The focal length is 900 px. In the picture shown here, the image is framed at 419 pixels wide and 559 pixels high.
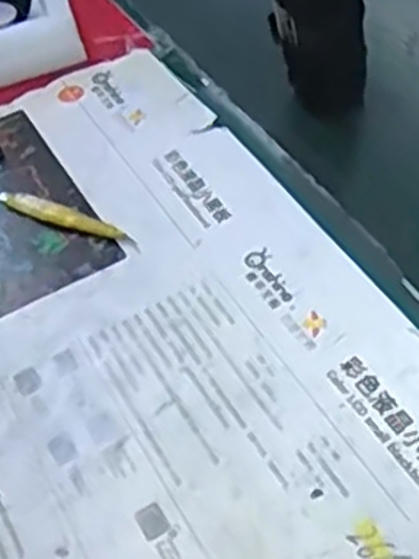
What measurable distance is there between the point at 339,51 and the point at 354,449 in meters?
0.337

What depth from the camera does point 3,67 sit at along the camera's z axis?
2.619 ft

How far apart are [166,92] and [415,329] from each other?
323mm

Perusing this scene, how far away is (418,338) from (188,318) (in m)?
0.153

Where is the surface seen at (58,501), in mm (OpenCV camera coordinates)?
(-85, 126, 527)

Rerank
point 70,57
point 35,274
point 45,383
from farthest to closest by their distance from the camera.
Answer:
point 70,57, point 35,274, point 45,383

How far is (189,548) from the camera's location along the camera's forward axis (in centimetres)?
49.7

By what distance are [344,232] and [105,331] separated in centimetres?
17.8

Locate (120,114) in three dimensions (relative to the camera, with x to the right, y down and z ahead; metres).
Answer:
(-0.075, -0.139, 0.759)

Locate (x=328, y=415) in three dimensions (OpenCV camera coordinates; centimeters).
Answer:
(7.1, 8.1, 53.7)

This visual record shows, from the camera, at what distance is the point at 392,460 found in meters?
0.512

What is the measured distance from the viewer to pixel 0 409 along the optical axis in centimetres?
57.9

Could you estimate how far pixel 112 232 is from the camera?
2.164ft

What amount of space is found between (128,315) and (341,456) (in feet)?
0.580

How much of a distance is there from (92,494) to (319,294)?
0.193 metres

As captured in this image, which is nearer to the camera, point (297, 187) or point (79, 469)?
point (79, 469)

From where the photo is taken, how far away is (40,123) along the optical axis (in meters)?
0.776

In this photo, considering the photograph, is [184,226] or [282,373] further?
[184,226]

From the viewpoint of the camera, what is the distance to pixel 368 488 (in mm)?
505

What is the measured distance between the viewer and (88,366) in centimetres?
59.5

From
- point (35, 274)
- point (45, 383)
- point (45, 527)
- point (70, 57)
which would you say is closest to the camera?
point (45, 527)

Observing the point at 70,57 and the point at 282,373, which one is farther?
the point at 70,57

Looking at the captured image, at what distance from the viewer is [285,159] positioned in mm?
693
